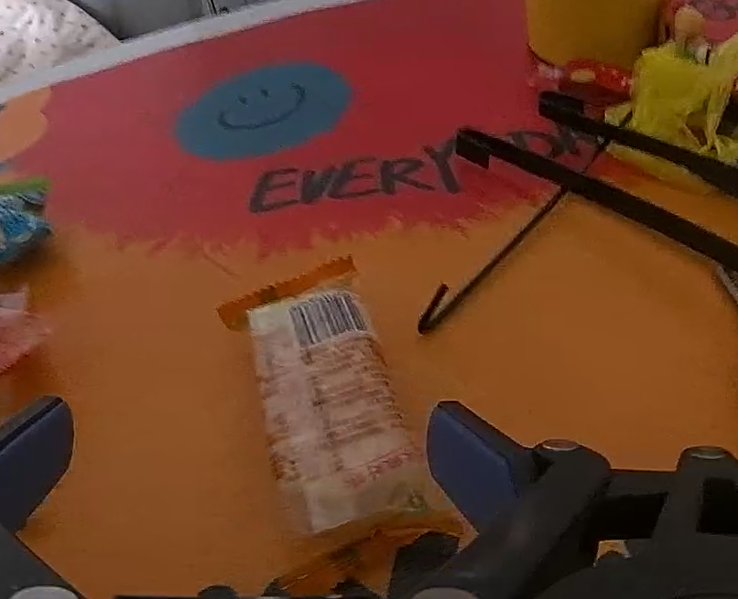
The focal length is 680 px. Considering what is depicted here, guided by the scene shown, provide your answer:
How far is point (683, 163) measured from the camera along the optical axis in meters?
0.251

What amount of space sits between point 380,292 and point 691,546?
0.189 metres

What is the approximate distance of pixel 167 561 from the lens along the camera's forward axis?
0.190m

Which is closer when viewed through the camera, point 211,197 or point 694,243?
point 694,243

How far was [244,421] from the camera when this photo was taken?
222 mm

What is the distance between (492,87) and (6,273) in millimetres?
254

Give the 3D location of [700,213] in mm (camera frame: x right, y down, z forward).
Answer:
(136, -32, 253)

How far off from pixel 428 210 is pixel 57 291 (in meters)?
0.163

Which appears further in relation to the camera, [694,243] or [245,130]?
[245,130]

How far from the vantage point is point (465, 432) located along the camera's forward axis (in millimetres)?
115

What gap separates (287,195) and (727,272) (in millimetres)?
187

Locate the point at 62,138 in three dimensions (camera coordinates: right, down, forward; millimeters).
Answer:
(-177, -94, 363)

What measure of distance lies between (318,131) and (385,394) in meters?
0.172

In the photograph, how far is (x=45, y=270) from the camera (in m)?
0.287

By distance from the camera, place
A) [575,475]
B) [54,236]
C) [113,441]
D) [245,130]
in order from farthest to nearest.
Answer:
[245,130] → [54,236] → [113,441] → [575,475]

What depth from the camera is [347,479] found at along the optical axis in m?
0.177

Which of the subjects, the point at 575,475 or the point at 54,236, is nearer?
the point at 575,475

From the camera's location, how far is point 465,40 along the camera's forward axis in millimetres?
366

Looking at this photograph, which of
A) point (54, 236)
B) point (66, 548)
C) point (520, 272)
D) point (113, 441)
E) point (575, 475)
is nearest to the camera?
point (575, 475)

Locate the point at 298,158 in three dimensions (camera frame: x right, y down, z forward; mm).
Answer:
(-32, -65, 312)

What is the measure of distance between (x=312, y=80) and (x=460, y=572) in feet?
1.078

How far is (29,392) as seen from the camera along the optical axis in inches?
9.41

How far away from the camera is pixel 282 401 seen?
0.646 ft
